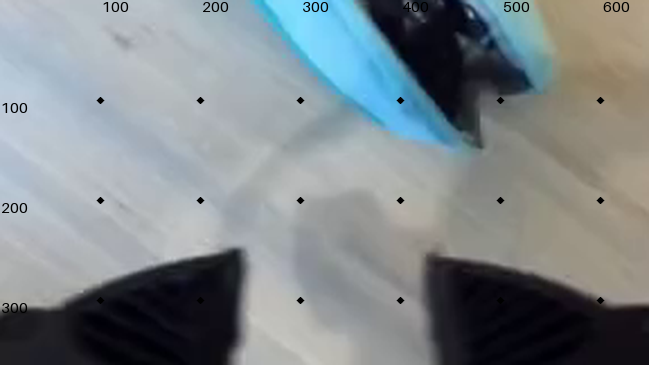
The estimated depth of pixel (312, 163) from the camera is 37 centimetres.
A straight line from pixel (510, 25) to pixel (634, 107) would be 10 centimetres long.
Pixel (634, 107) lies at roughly 36 centimetres from the camera.
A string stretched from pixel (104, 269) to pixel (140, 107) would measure 8 centimetres.
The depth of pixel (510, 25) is 29 centimetres.
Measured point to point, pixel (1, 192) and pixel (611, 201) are 28 centimetres apart.
